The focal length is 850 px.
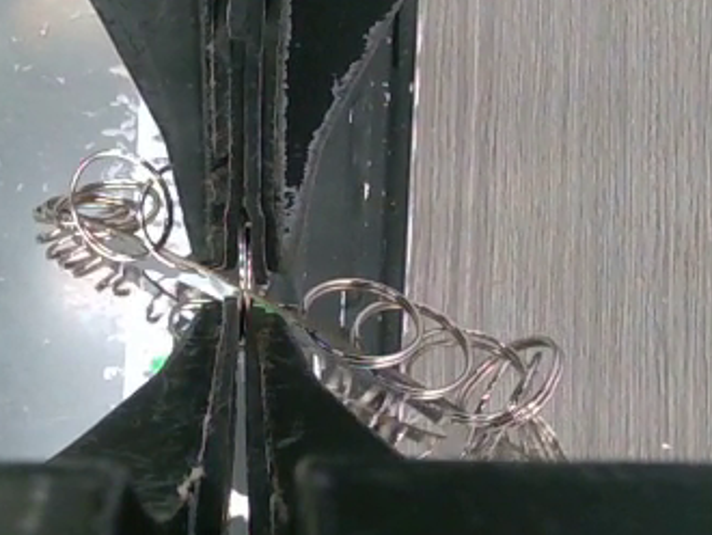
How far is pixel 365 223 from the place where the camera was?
425mm

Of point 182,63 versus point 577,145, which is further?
point 577,145

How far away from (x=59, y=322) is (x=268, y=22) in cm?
35.6

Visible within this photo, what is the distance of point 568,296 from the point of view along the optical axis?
1.397ft

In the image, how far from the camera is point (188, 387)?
103mm

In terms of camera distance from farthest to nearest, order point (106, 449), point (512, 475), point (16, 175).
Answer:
1. point (16, 175)
2. point (106, 449)
3. point (512, 475)

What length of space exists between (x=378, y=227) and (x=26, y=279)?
182 mm

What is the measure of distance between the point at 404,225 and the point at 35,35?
21.5cm

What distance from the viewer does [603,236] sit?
0.43 meters

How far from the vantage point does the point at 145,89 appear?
4.17 inches

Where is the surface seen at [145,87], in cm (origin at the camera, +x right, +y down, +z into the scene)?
(-2.7, -2.3, 10.5)

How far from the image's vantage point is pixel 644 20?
428 mm

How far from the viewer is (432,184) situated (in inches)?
16.74

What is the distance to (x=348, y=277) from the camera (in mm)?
423

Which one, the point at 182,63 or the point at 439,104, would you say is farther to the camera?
the point at 439,104

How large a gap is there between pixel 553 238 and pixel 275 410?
34.7 cm

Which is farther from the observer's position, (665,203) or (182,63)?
(665,203)

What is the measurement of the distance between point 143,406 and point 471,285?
0.34 metres

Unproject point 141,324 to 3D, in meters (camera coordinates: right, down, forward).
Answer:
(-0.109, 0.029, 0.422)

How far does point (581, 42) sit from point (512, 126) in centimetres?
5.4

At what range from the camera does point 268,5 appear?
98 millimetres

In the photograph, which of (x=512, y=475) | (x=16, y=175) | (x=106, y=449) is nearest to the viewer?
(x=512, y=475)

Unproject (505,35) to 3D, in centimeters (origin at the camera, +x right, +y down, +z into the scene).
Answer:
(7.4, -11.6, 42.7)
